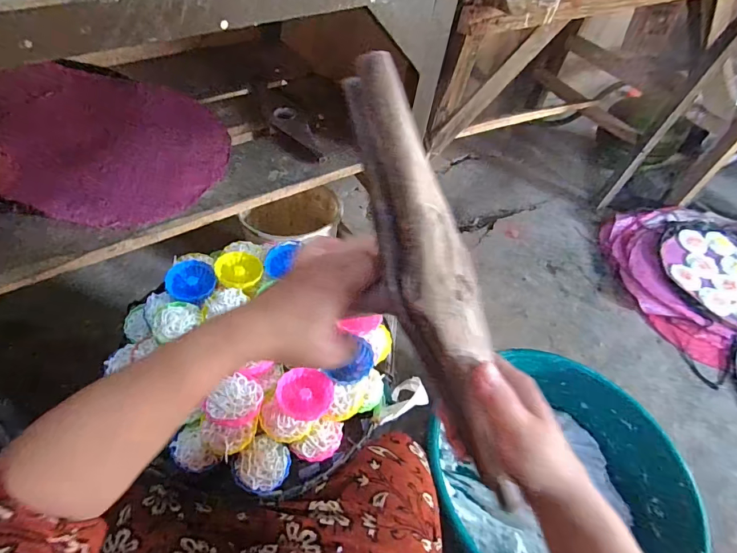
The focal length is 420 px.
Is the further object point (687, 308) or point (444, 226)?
point (687, 308)

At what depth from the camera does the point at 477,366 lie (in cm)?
27.8

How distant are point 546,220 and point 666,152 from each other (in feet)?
1.619

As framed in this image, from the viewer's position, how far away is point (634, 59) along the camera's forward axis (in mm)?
1376

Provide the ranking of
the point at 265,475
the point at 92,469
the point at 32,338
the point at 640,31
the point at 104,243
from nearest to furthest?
the point at 92,469, the point at 265,475, the point at 104,243, the point at 32,338, the point at 640,31

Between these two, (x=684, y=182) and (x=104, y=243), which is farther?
(x=684, y=182)

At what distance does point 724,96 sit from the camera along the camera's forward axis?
1.180 metres

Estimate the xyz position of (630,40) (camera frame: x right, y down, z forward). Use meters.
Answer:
(0.795, -0.723, 1.365)

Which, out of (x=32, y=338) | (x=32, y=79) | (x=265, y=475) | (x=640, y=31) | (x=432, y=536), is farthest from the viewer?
(x=640, y=31)

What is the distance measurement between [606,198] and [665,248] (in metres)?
0.224

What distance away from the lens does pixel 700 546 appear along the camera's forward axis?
2.273 feet

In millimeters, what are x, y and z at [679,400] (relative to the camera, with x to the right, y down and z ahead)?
(699, 282, 1022)

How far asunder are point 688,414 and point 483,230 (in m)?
0.665

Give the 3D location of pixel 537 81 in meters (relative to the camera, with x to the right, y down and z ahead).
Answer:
(0.576, -0.675, 1.507)

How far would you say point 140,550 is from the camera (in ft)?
1.753

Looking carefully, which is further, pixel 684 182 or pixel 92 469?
pixel 684 182

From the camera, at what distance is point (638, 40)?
134.3 cm

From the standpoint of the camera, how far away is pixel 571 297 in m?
1.193

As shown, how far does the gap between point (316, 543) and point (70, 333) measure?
86.0cm

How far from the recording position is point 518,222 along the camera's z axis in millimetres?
1364

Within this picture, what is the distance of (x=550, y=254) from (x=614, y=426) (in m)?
0.558

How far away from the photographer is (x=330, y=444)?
457mm

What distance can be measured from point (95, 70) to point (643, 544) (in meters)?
1.305
